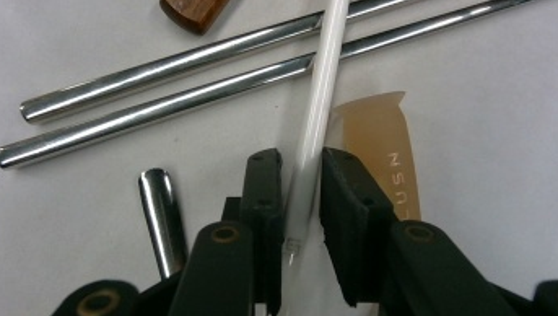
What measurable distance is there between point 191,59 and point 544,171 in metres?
0.120

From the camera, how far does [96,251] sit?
106 mm

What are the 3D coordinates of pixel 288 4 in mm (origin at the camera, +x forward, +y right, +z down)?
(114, 3, -50)

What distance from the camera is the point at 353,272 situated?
0.233 feet

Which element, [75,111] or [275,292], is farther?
[75,111]

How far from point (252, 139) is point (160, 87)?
0.034m

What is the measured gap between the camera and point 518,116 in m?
0.117

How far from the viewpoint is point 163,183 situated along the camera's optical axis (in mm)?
106

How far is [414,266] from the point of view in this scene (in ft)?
0.192

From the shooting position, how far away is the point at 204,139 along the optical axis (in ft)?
0.361

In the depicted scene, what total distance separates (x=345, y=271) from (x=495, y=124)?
8.0 centimetres

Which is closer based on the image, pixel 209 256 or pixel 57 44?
pixel 209 256

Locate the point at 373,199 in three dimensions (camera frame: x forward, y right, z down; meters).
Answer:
(0.071, 0.019, 0.008)

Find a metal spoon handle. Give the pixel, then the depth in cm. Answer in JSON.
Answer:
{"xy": [158, 215], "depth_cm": 10.5}

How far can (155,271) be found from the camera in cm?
10.7

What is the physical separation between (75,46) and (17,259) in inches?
2.67

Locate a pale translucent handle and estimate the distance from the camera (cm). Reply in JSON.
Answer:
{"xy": [378, 153], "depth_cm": 9.8}

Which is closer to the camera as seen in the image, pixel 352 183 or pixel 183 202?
pixel 352 183

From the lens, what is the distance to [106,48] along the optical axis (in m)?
0.109

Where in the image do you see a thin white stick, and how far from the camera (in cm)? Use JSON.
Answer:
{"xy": [326, 80], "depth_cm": 11.0}
